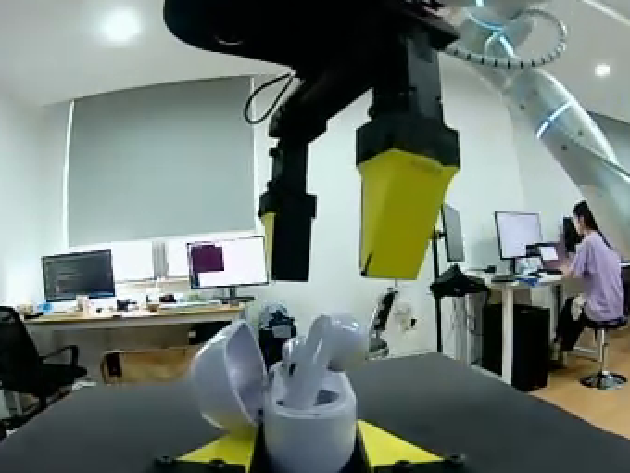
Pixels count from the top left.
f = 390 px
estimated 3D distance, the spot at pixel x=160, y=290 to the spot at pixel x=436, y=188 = 2.91 m
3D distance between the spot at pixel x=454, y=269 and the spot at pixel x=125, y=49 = 2.61 m
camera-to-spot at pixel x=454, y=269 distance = 2.23 m
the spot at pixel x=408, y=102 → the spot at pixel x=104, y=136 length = 3.33 m
